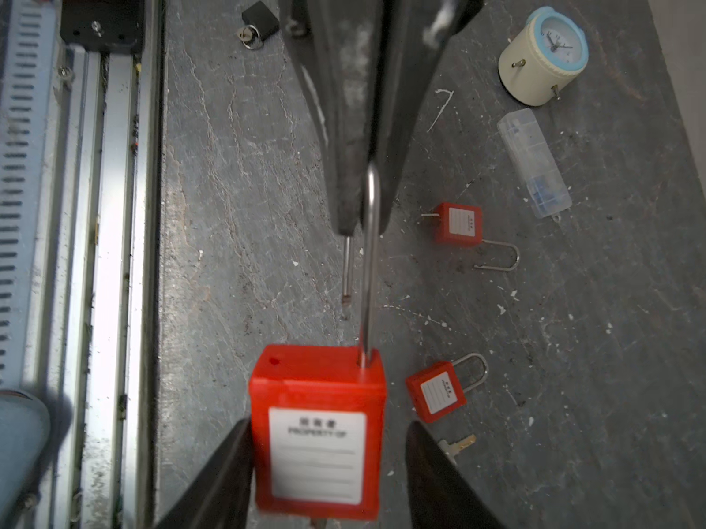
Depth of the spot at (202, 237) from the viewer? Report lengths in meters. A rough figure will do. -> ~0.28 meters.
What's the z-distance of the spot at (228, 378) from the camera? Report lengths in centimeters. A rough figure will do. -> ~26 centimeters.
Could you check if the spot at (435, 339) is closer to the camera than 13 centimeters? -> No.
